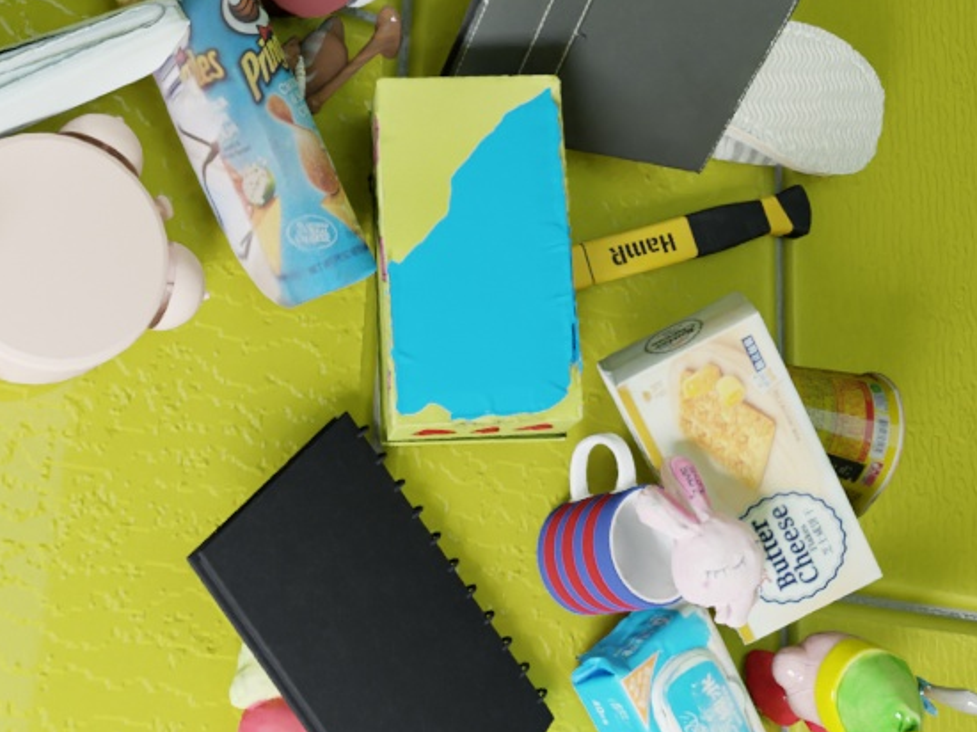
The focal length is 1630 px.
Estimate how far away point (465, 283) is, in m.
0.963
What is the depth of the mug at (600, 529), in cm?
103.3
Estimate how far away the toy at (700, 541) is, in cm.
99.2
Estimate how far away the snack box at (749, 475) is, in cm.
106.2
